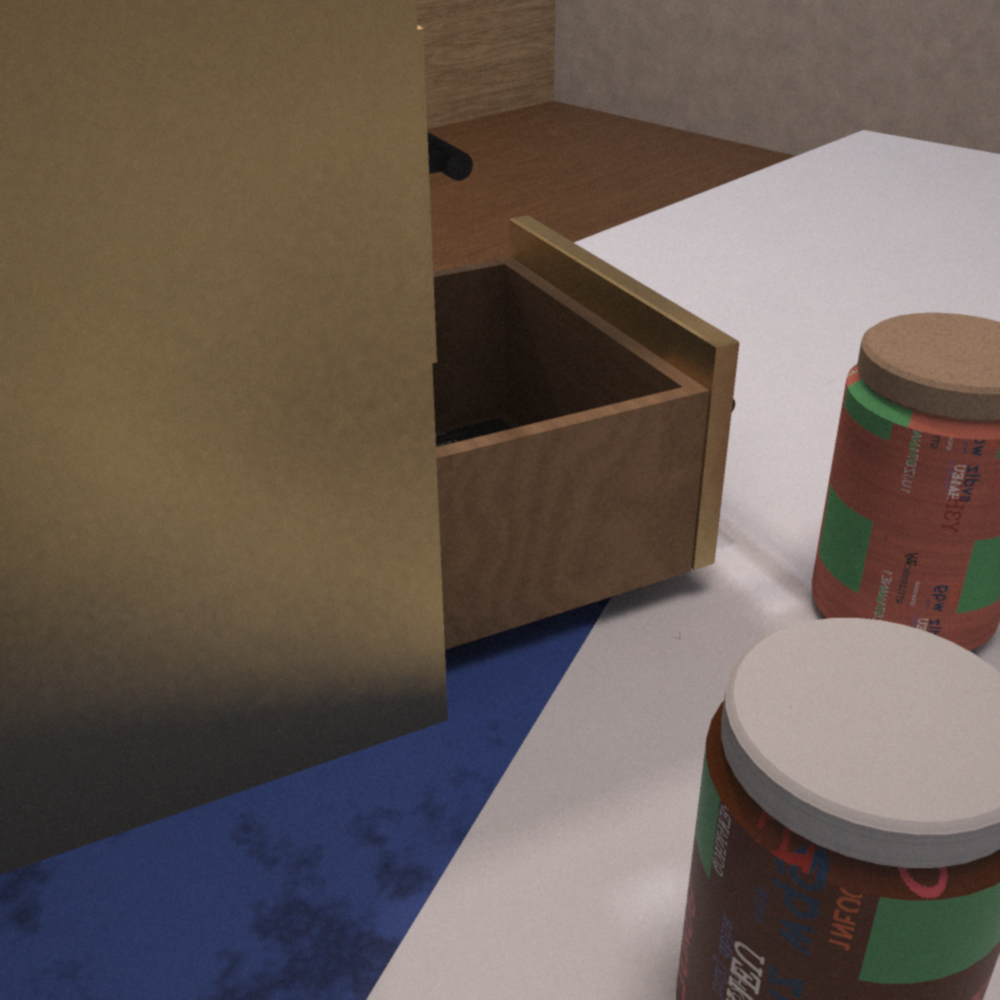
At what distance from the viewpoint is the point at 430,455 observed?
1.316 ft

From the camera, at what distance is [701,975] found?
0.317 meters

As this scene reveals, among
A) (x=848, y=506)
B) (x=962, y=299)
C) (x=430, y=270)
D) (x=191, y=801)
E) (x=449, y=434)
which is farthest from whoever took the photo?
(x=962, y=299)

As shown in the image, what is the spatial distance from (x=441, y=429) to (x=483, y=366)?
4.4 cm

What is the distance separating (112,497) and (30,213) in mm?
92

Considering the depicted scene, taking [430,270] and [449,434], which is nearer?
[430,270]

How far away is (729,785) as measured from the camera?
0.283m

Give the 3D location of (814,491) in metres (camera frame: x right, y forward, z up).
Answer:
(0.175, 0.624, 0.005)

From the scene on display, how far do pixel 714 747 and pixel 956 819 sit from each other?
6.4 centimetres

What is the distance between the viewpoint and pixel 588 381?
56.2 cm

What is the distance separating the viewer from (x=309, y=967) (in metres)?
0.371

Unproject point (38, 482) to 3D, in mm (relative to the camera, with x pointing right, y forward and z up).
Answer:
(-140, 340, 5)

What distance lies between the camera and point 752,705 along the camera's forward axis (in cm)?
28.3

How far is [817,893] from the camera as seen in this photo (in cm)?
26.4

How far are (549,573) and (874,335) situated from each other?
0.561 ft

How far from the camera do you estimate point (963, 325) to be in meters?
0.481

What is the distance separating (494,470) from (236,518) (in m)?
0.115

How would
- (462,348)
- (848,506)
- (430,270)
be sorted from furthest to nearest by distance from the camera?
(462,348)
(848,506)
(430,270)

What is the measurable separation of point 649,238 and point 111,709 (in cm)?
72.0

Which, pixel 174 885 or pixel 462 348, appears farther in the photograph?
pixel 462 348

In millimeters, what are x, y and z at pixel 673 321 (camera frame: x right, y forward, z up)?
(77, 494, 79)

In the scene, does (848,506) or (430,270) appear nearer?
(430,270)

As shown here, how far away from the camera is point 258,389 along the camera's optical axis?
35.9 cm
